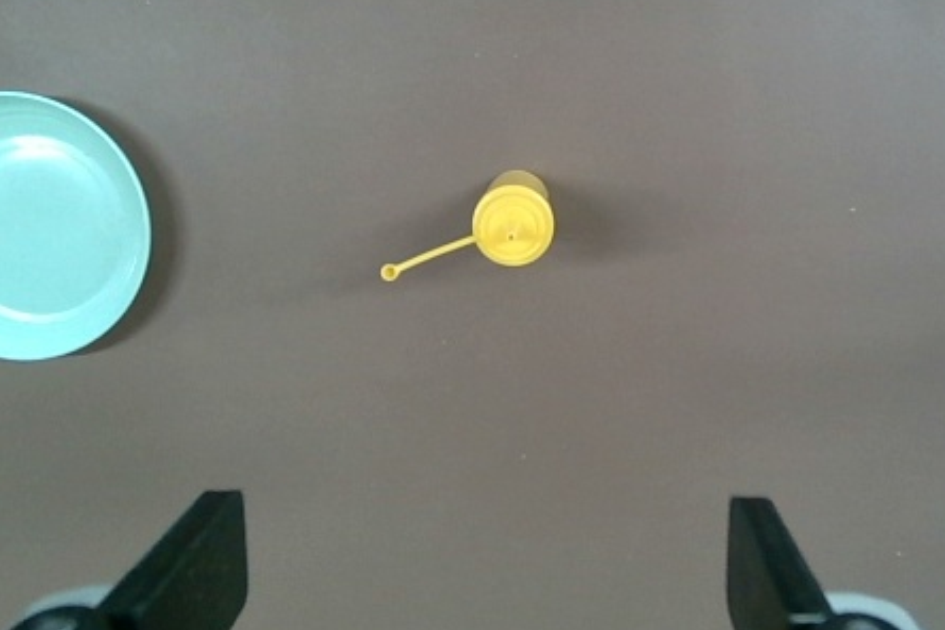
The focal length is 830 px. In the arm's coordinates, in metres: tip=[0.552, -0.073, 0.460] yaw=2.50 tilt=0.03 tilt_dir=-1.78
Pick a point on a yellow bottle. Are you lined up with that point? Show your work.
Yellow bottle: pixel (511, 226)
Going straight down, the gripper lands at: (535, 237)
Offset right in the image ~ -0.011 m
Offset up in the image ~ 0.025 m
Image right, in the arm's axes = (cos(yaw), sin(yaw)) = (cos(2.50), sin(2.50)) = (-0.801, 0.598)
Image up, in the arm's axes = (-sin(yaw), cos(yaw)) = (-0.598, -0.801)
Move = offset right * image right + offset up * image up = -0.011 * (-0.801, 0.598) + 0.025 * (-0.598, -0.801) = (-0.006, -0.027) m
New position = tip + move = (0.552, -0.073) + (-0.006, -0.027) = (0.546, -0.100) m
Length of the move = sqrt((-0.006)**2 + (-0.027)**2) = 0.028 m
Lined up (within 0.02 m)? 0.028 >= 0.02, so no
